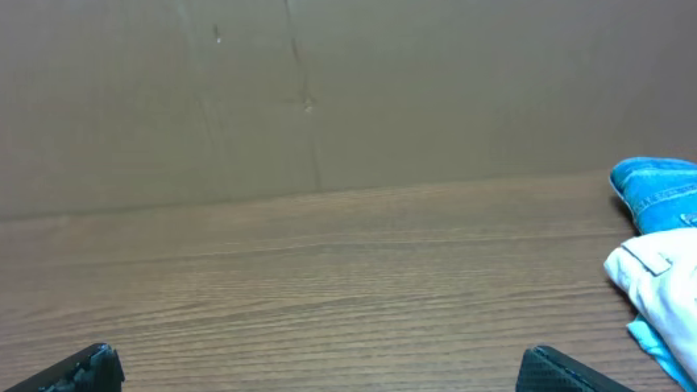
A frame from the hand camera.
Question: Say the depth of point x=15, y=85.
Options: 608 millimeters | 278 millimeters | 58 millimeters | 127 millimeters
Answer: 608 millimeters

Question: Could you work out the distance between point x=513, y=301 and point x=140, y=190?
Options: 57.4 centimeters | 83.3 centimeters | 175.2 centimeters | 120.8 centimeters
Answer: 57.4 centimeters

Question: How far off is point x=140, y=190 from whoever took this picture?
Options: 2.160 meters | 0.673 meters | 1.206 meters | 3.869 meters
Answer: 0.673 meters

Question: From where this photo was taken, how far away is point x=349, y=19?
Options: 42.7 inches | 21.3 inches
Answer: 21.3 inches

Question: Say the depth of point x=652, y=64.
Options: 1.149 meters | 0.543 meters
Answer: 0.543 meters

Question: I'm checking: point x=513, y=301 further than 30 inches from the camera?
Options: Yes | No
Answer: No

